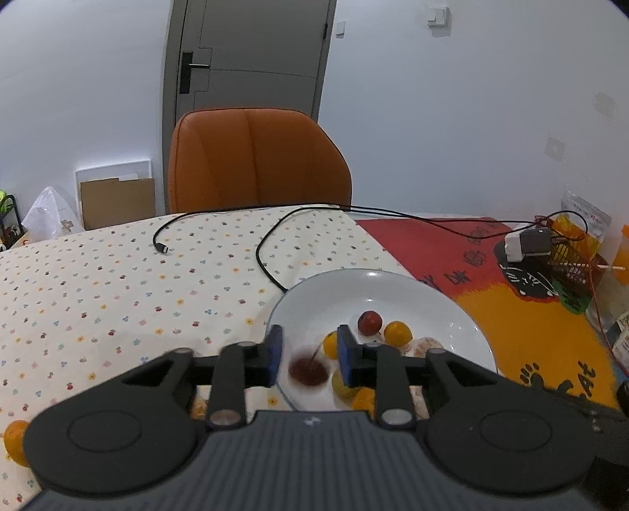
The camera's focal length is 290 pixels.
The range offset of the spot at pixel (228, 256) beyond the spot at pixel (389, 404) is 285 mm.
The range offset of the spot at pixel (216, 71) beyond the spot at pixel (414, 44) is 371 mm.
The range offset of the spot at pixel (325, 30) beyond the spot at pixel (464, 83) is 558 mm.
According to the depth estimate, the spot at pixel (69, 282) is 260 mm from the camera.
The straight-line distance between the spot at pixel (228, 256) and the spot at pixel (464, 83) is 853 mm.
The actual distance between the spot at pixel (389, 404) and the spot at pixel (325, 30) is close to 1770 mm.
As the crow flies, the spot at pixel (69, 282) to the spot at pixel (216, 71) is 1353 mm.
